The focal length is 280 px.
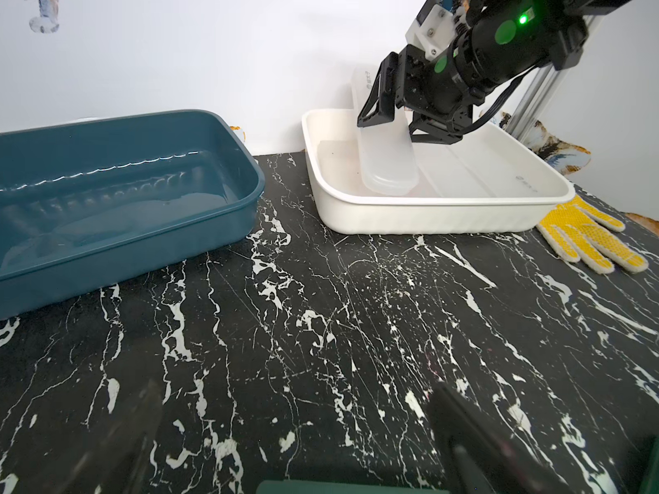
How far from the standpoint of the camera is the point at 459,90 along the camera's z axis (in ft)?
0.883

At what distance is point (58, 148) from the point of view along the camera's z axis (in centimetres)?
32.4

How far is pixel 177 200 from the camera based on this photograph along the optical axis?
0.367m

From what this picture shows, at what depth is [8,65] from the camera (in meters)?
0.306

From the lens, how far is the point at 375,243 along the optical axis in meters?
0.380

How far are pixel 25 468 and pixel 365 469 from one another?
0.794ft

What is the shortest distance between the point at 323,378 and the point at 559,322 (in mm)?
279

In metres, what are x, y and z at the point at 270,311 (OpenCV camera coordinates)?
(-0.063, 0.064, 0.286)

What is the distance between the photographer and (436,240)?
0.404 metres

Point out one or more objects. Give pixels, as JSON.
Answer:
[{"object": "green case", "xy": [338, 486]}]

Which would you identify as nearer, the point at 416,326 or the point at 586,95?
the point at 416,326

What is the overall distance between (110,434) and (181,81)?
0.469 metres

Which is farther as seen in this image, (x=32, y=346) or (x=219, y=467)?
(x=32, y=346)

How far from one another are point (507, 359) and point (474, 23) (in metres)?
0.293

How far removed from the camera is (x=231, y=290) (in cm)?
29.3

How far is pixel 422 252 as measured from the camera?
384 mm

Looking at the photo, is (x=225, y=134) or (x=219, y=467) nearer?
(x=219, y=467)

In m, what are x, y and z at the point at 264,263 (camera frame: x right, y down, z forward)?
(-0.080, 0.018, 0.326)
